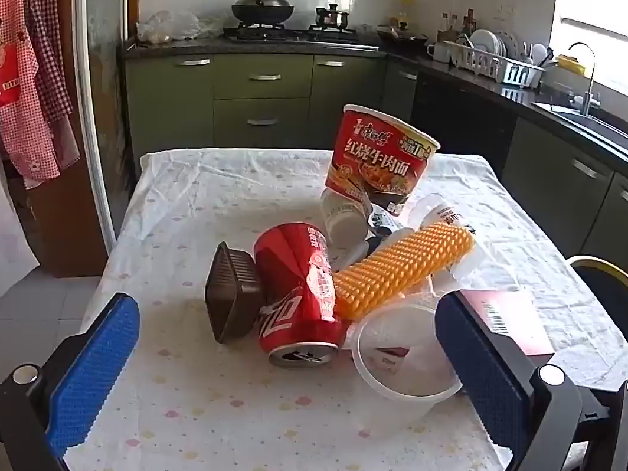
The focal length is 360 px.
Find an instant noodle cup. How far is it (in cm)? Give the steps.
Position in the image: (381, 157)
Edges: (335, 143), (420, 175)
Size in the image = √((420 - 335)² + (175 - 143)²) = 91 px
True size ≈ 10.9 cm
Depth = focal length × true size / size in the image = 360 × 10.9 / 91 = 43.1 cm
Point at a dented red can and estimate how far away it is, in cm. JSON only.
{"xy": [300, 330], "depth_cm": 23.9}
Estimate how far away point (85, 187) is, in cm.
106.7
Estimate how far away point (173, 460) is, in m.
0.192
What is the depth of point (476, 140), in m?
1.176
